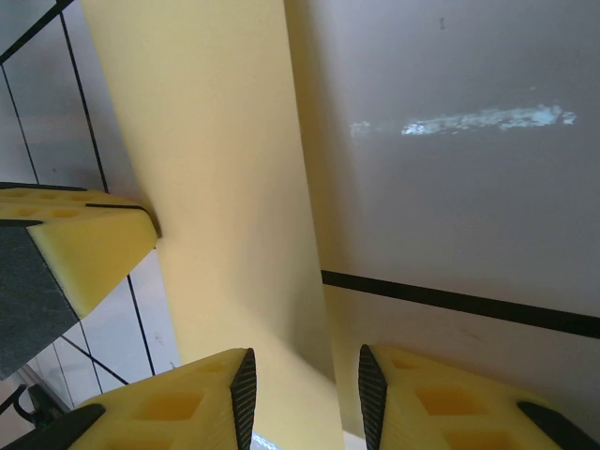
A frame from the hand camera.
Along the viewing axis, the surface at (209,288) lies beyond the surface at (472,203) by 6.5 cm.
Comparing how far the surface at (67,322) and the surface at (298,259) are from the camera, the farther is the surface at (67,322).
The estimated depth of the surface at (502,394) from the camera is 6.7 cm.
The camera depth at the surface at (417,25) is 6.7 cm.
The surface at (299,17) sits 8.2 cm from the camera.
